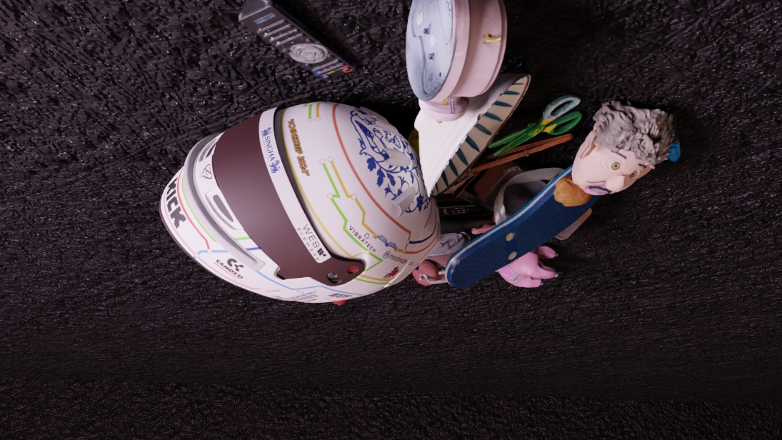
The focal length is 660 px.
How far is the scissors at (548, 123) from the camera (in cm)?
80.3
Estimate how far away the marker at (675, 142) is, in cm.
85.9
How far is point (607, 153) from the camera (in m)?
0.784
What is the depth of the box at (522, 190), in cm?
101.2
